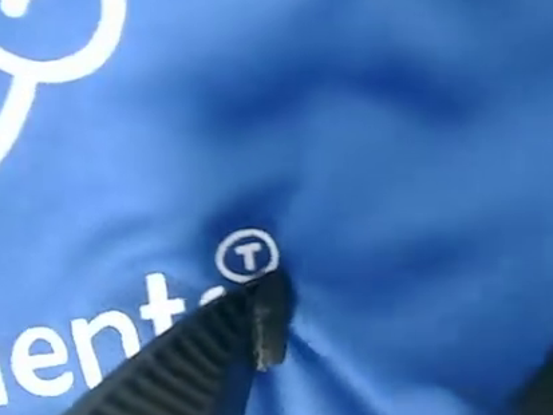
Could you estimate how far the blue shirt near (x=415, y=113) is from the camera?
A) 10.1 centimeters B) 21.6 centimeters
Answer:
A
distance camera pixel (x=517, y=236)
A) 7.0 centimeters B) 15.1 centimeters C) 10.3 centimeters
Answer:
C
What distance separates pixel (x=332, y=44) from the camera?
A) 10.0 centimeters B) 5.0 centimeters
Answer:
A
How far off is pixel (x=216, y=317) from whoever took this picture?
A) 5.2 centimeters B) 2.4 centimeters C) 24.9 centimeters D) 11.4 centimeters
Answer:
D
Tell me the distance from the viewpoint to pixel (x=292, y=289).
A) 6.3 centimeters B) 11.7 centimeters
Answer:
B
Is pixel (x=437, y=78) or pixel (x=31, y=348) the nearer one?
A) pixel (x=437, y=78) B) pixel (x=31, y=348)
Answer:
A
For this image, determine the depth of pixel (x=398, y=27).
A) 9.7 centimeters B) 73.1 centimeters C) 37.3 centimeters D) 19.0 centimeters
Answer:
A
